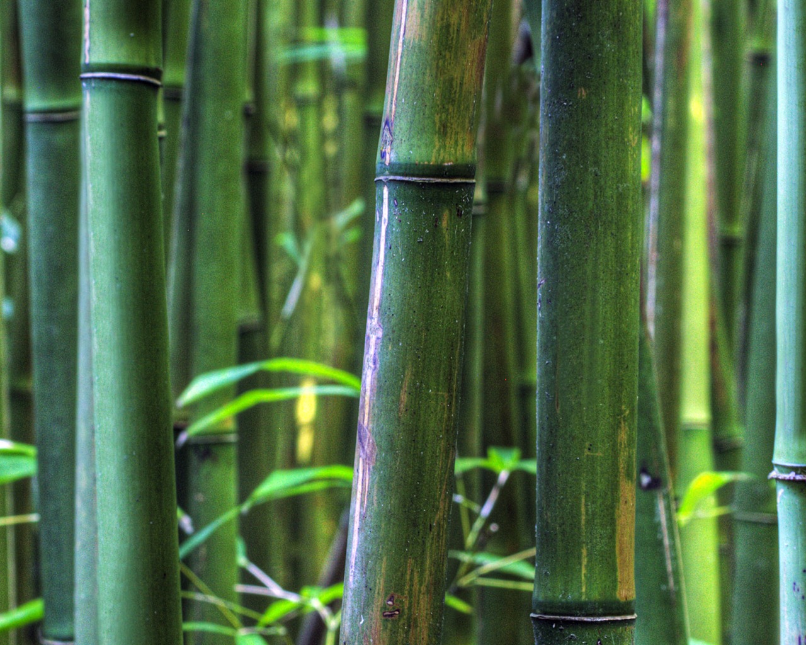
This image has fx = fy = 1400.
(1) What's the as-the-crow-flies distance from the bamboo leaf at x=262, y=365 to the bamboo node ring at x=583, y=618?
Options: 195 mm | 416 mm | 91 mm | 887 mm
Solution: 416 mm
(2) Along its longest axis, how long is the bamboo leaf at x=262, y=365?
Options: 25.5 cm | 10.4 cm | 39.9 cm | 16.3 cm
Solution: 16.3 cm
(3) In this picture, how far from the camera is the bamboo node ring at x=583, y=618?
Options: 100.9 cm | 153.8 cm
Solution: 100.9 cm
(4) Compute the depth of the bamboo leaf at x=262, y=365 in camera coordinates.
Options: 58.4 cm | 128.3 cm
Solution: 128.3 cm
